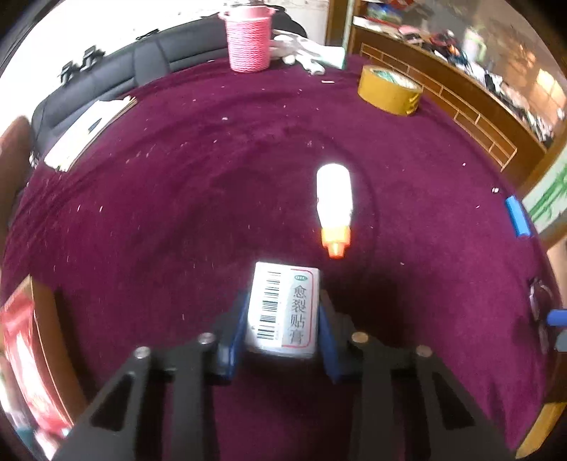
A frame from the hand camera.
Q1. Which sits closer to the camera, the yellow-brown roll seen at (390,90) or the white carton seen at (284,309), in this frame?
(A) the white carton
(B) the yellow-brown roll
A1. A

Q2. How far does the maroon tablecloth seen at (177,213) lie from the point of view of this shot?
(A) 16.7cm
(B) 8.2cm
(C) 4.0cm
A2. A

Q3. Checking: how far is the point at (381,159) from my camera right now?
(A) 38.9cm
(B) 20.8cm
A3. B

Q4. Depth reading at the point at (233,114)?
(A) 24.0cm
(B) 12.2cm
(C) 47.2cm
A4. A

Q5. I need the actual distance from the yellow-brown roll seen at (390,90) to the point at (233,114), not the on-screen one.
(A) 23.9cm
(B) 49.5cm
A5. A

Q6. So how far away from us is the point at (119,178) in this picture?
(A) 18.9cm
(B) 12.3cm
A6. A

